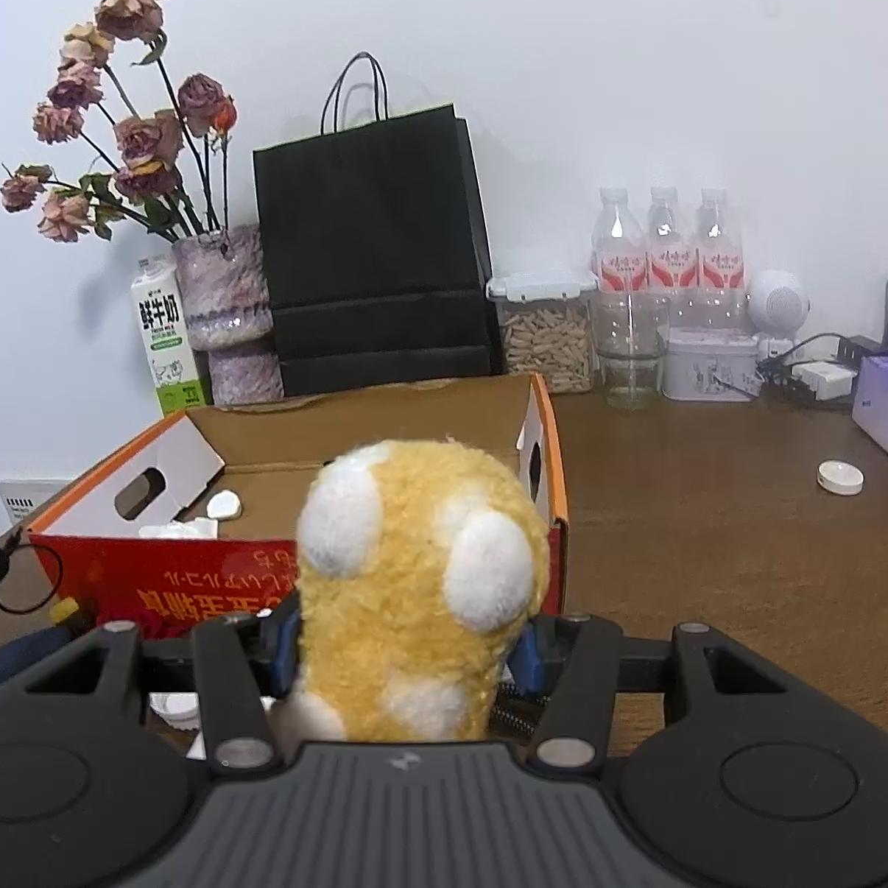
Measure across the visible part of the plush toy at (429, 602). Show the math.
Actual size ≈ 4.6 cm
Opposite edges: (297, 587), (535, 614)
Apparent size = sqrt((535 - 297)^2 + (614 - 587)^2) = 240 px
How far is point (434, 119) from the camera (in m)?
0.484
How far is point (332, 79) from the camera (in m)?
0.582
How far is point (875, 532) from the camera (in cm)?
27.0
